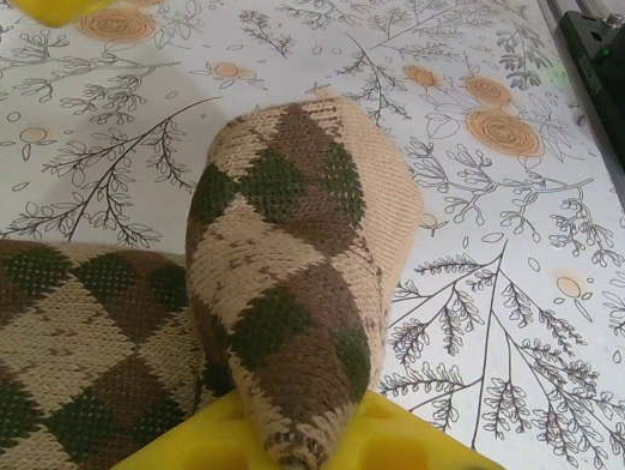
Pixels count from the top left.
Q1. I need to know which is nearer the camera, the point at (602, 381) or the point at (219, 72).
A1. point at (602, 381)

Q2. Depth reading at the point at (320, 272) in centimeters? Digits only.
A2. 8.5

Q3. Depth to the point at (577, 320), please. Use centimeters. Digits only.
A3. 16.0

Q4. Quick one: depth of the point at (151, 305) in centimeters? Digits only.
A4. 11.3

